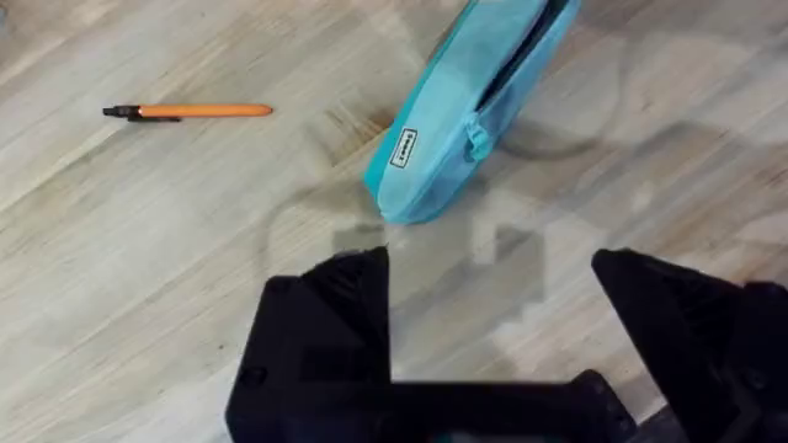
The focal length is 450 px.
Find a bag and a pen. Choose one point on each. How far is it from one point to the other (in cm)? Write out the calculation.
Bag: at (463, 103), depth ≈ 31.2 cm
Pen: at (140, 112), depth ≈ 39.3 cm
Offset across the image ≈ 27.0 cm
Depth offset = 39.3 - 31.2 = 8.1 cm
Distance = √(offset across the image² + depth offset²) = √(27.0² + 8.1²) = 28.2 cm
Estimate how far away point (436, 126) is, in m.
0.325
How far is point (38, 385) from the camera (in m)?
0.401
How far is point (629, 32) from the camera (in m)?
0.412
